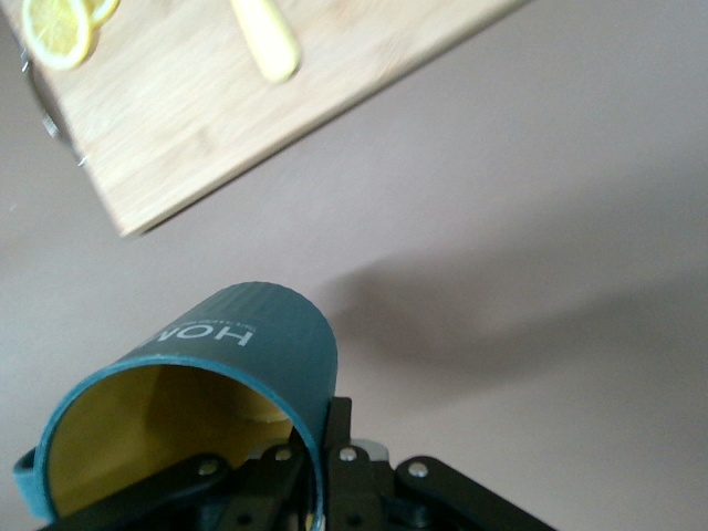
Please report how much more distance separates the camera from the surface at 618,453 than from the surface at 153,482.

17.6 cm

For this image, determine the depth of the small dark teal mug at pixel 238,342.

13.3 cm

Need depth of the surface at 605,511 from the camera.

28.8 cm

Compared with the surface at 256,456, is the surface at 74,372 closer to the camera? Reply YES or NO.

NO

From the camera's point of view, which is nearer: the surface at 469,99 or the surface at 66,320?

the surface at 469,99

